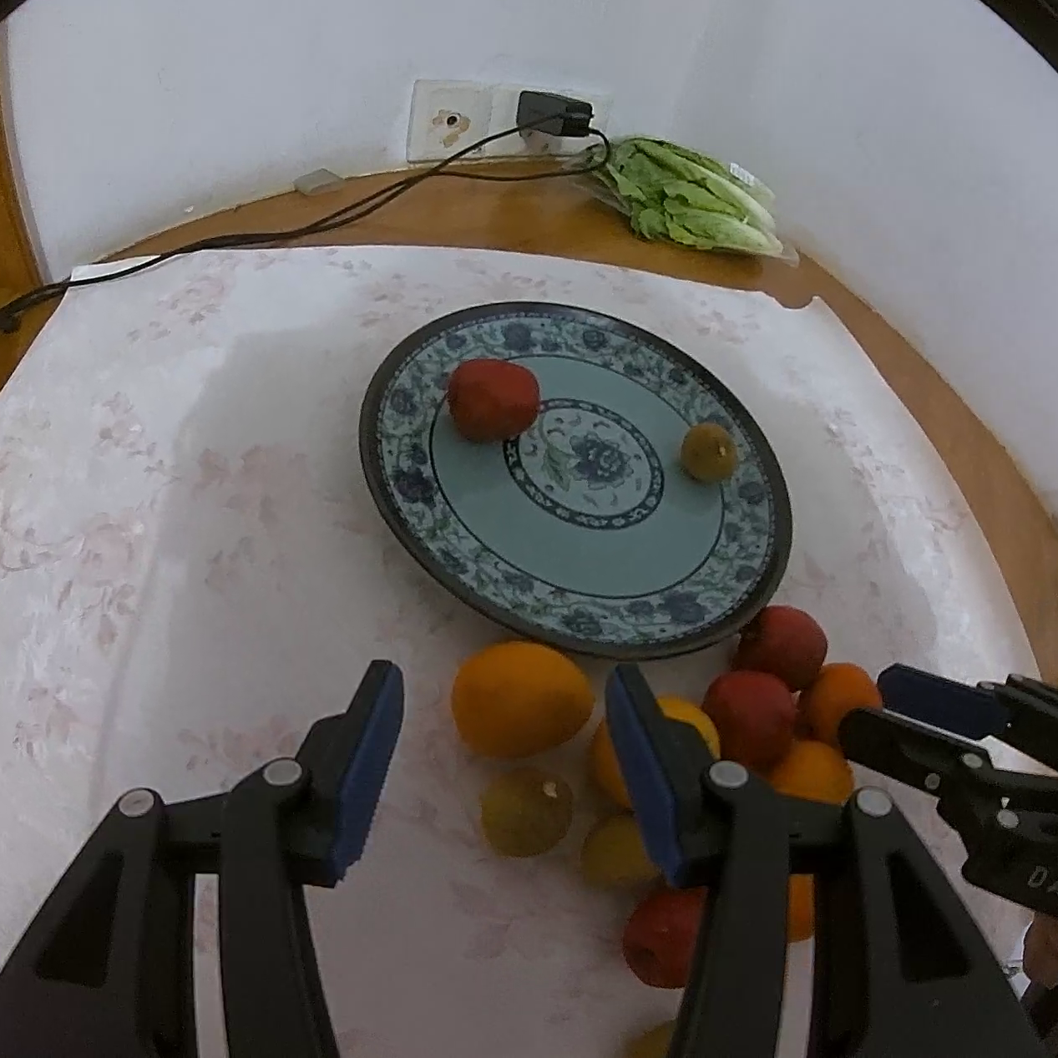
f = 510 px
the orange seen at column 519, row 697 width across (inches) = 1.4
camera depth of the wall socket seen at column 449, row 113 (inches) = 13.8
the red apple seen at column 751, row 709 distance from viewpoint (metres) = 0.132
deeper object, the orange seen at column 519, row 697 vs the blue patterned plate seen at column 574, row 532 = blue patterned plate
